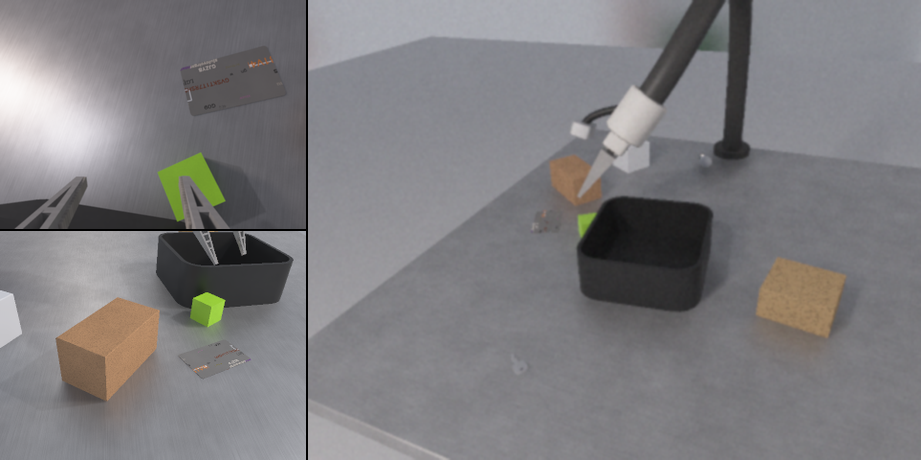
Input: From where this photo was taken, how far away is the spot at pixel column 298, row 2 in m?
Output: 0.204 metres.
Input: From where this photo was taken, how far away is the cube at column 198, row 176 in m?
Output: 0.146 metres.
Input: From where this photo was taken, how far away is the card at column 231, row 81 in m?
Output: 0.196 metres.
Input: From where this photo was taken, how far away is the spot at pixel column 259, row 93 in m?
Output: 0.187 metres.
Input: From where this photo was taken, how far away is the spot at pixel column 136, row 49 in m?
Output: 0.235 metres.
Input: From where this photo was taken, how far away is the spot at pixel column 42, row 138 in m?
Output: 0.231 metres.
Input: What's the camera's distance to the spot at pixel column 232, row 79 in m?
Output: 0.197 metres.
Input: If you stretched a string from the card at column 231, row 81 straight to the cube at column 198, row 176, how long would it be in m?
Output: 0.101 metres.
